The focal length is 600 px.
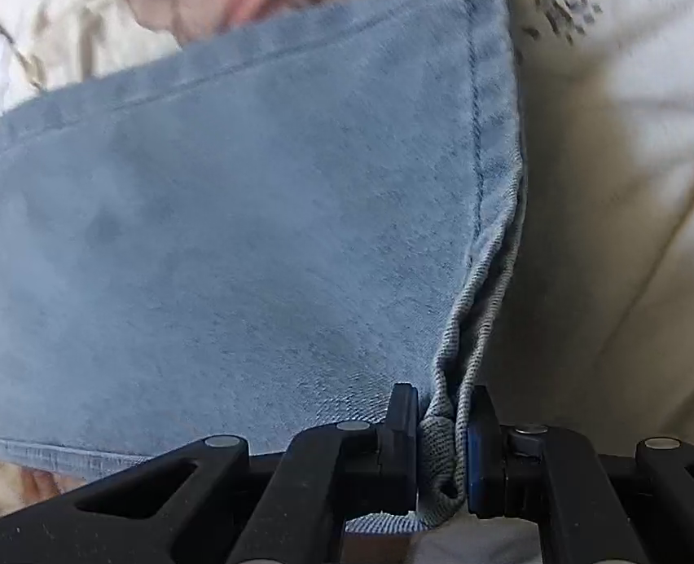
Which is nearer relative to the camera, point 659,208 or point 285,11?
point 659,208

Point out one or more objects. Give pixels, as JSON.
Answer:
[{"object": "trouser leg", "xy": [190, 226]}]

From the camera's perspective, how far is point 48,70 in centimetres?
34.9

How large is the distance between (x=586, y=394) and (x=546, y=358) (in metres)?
0.021

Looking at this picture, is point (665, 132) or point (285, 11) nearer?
point (665, 132)

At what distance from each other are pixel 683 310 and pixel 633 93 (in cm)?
8.3

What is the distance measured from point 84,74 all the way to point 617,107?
306mm

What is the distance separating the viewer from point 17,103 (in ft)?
1.201

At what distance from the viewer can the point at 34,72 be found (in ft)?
1.170

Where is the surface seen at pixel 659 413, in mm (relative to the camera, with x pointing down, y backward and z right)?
(51, -201, 115)

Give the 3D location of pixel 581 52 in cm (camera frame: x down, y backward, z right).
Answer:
(-8.8, -20.5, 8.7)

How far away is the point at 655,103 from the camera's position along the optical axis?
0.190m

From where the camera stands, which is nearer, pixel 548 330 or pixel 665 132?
pixel 665 132

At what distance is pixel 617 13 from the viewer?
0.638 feet

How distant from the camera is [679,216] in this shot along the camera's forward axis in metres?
0.192

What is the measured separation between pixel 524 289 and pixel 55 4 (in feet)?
1.140

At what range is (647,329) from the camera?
0.667 ft

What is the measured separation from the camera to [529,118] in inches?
8.63
